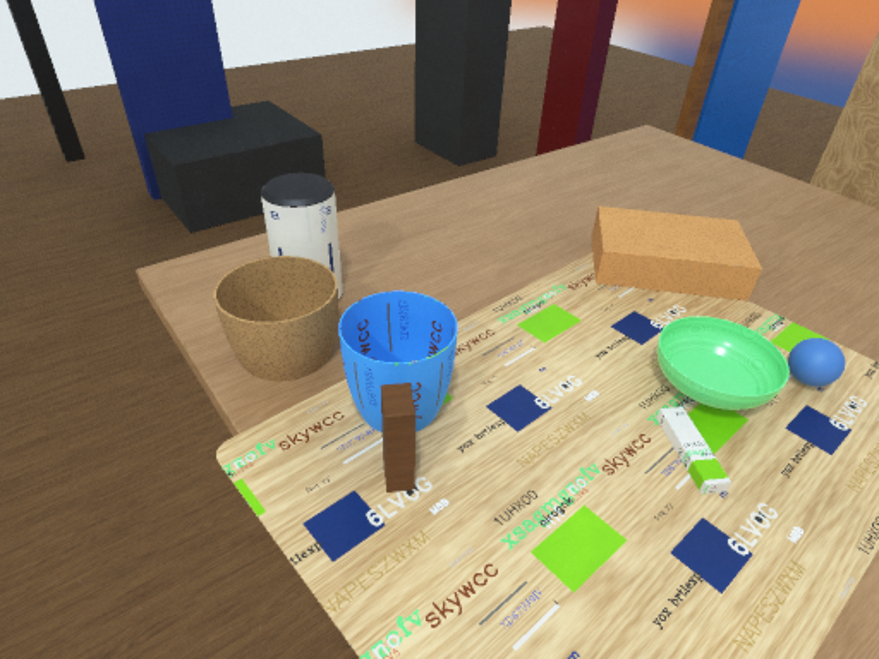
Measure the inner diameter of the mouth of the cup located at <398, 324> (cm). About 8.5 cm
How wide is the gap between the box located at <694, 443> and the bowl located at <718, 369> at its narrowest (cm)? About 1.2 cm
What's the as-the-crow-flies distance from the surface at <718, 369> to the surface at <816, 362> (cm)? About 7.6 cm
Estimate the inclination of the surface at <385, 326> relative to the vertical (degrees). About 4°
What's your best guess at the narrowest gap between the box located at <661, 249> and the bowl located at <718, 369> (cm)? About 9.0 cm
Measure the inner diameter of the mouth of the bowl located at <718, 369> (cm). About 10.2 cm
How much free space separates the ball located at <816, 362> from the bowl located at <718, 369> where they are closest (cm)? About 1.8 cm
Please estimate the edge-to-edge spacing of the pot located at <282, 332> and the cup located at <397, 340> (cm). About 3.3 cm
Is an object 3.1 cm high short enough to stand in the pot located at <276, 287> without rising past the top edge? Yes
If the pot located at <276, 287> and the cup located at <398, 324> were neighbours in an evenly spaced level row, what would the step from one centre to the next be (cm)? About 12.7 cm
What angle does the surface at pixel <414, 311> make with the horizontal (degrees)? About 88°
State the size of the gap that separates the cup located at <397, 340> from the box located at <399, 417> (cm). About 1.2 cm
